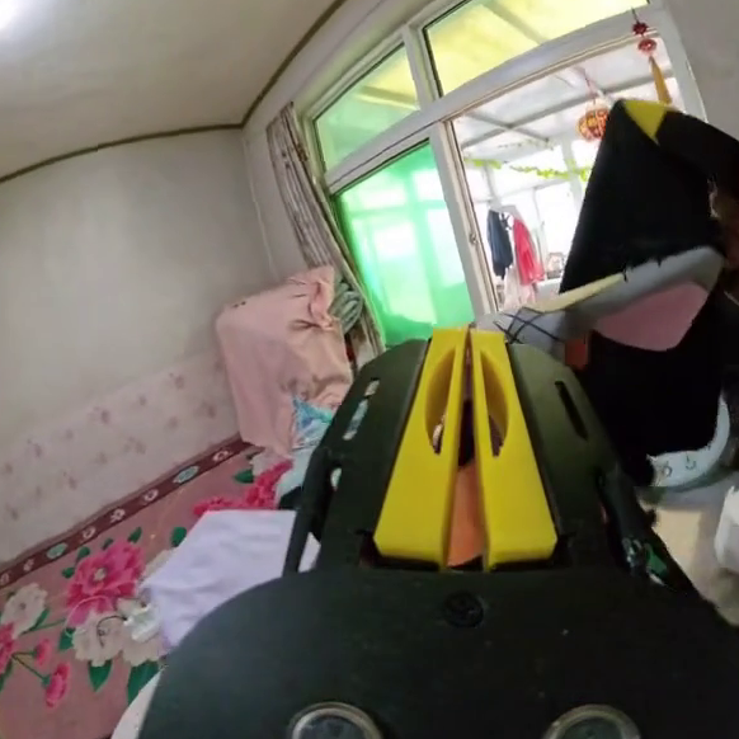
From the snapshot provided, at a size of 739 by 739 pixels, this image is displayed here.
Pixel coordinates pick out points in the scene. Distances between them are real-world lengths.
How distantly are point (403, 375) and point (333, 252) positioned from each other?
6.756ft

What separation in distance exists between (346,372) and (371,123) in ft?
4.835

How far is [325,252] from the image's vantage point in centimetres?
206.0

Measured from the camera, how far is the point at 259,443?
7.107ft

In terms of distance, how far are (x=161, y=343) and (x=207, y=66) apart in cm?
166.0

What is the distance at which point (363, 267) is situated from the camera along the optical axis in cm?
219.6

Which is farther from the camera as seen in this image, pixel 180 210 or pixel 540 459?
pixel 180 210

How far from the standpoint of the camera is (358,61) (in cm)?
151.4

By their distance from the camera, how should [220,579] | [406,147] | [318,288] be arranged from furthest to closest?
1. [318,288]
2. [406,147]
3. [220,579]

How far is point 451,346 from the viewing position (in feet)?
0.362

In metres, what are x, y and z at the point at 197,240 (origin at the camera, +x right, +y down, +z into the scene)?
(-1.230, -0.835, 2.292)

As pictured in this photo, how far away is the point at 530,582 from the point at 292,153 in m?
2.380

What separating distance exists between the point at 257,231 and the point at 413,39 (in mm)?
1706

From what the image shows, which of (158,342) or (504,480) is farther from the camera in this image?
(158,342)

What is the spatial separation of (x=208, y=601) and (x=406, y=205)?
184.0cm

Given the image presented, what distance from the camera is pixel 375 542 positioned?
68 millimetres

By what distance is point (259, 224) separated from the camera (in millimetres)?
2525

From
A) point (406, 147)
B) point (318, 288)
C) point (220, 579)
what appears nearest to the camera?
point (220, 579)

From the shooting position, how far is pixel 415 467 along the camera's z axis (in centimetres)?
7.8

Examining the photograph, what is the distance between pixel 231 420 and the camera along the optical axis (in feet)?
7.962

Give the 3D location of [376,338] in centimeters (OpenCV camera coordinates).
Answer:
(3.9, -18.5, 213.6)

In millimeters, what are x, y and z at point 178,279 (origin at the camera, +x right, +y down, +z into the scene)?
(-1307, -551, 2238)

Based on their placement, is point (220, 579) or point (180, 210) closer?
point (220, 579)
